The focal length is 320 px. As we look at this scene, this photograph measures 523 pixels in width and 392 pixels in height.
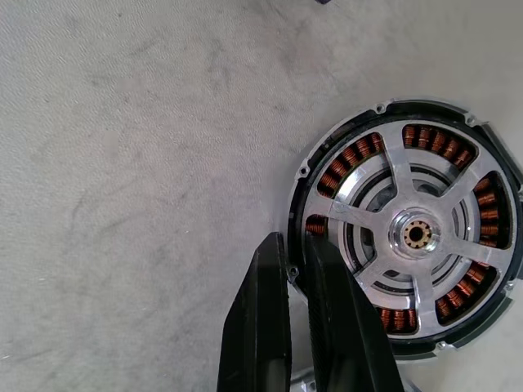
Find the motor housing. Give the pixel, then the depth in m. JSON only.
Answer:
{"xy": [343, 166], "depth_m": 0.101}

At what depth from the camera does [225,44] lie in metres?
0.125

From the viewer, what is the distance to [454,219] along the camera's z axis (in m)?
0.101

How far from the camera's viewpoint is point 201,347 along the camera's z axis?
0.398ft

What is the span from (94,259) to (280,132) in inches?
3.30

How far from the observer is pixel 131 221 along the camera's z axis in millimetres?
115

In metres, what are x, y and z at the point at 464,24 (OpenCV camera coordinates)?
(0.100, -0.082, 0.153)

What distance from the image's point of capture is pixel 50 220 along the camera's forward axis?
0.108 metres

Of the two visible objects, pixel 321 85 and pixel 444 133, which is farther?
pixel 321 85

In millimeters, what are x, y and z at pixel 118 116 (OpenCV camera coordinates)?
(-49, -28, 113)

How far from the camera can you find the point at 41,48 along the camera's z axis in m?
0.107

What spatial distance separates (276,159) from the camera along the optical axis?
12.8 centimetres

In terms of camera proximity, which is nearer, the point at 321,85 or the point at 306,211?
the point at 306,211

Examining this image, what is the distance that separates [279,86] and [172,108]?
0.142 ft

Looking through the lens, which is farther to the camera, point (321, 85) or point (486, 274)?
point (321, 85)

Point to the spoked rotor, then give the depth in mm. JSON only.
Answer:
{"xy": [417, 237], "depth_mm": 98}

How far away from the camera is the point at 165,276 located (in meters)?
0.118

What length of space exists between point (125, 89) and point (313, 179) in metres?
0.073

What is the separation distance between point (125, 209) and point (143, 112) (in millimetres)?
35
